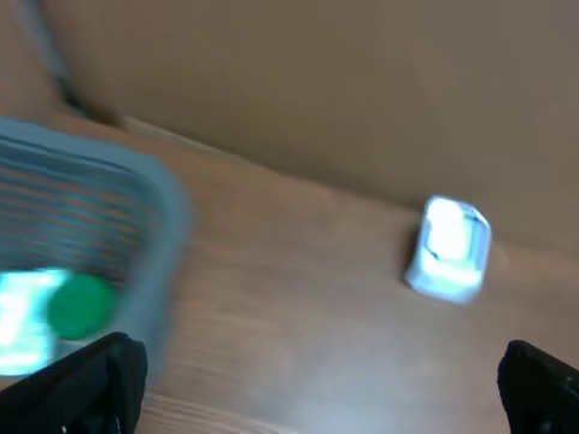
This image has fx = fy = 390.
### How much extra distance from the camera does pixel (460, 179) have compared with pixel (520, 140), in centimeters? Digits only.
9.0

